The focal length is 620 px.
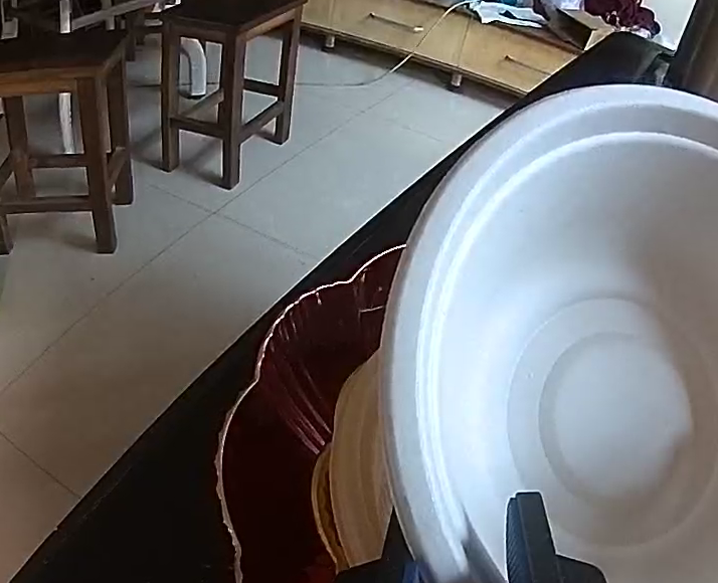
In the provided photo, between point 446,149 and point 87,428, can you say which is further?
point 446,149

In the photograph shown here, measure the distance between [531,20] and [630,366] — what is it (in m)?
2.314

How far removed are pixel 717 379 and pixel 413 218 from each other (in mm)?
196

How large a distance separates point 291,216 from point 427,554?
4.908ft

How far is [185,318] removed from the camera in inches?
49.72

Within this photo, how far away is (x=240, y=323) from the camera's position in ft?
4.169

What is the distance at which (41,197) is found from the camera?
55.64 inches

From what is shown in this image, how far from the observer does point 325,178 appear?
1.705 m

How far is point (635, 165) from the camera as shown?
0.142m

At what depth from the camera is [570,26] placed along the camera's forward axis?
2.084 meters

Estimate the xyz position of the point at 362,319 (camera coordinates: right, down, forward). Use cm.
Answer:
(0.1, 0.9, 19.5)

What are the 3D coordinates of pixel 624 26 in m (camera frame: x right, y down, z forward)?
(0.983, -1.060, 2.097)

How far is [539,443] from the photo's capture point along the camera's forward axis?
149 mm

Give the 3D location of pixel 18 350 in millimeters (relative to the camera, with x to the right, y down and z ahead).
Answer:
(-714, 102, 1148)

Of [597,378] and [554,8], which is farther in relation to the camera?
[554,8]

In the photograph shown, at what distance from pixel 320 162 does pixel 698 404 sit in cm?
167.8

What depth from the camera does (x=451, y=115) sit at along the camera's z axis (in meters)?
2.120

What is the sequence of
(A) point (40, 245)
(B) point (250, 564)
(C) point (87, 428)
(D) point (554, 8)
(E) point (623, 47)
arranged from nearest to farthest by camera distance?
(B) point (250, 564)
(E) point (623, 47)
(C) point (87, 428)
(A) point (40, 245)
(D) point (554, 8)

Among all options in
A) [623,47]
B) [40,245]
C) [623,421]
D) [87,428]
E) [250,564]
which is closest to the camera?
[250,564]

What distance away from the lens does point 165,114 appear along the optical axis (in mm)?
1590

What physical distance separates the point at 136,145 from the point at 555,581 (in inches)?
73.59

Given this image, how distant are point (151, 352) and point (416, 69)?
1706 mm

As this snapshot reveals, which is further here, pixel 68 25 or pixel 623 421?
pixel 68 25
